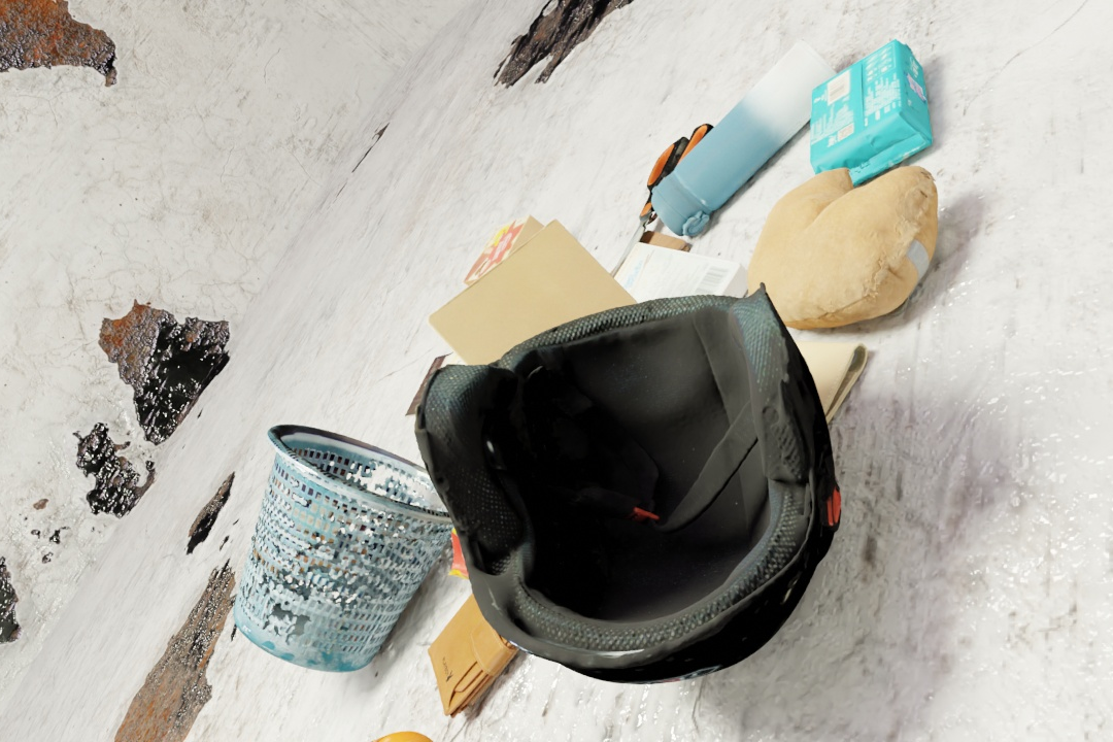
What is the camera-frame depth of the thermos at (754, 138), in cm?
95.0
